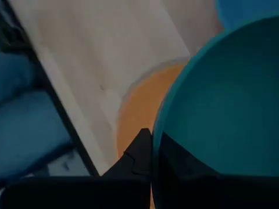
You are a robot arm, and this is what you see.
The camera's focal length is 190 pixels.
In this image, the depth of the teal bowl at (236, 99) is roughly 0.127 m.
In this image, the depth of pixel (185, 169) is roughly 0.062 m.
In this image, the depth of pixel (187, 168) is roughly 0.063 m.
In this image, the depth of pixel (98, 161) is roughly 0.358 m.
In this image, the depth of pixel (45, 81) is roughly 0.370 m.
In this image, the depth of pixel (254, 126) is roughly 0.135 m.
